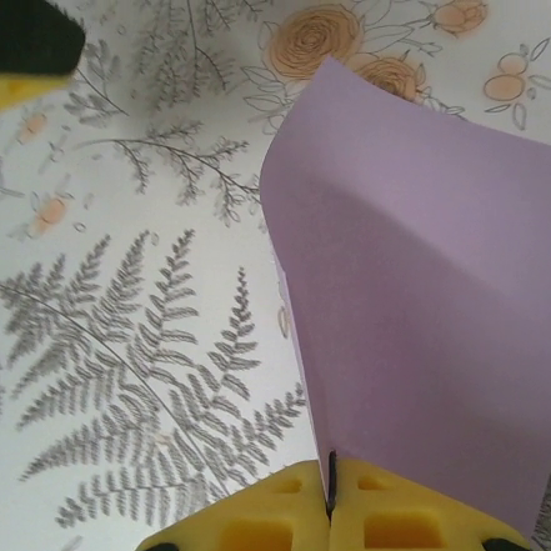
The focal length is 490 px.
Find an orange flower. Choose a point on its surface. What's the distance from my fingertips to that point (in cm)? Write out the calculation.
Where the fingertips would meet: at (329, 485), depth ~ 9.3 cm
Orange flower: at (457, 18), depth ~ 17.8 cm
Ahead = object depth - fingertip depth = 17.8 - 9.3 = 8.5 cm
Right of the fingertips ~ 4.8 cm
Down from the fingertips ~ -13.9 cm
Straight-line distance = sqrt(ahead**2 + right**2 + down**2) = sqrt(8.5**2 + 4.8**2 + (-13.9)**2) = 17.0 cm
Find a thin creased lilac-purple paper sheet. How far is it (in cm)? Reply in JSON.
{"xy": [442, 244], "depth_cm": 14.6}
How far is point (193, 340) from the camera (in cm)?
16.3
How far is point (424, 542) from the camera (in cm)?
7.1
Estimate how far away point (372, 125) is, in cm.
17.0
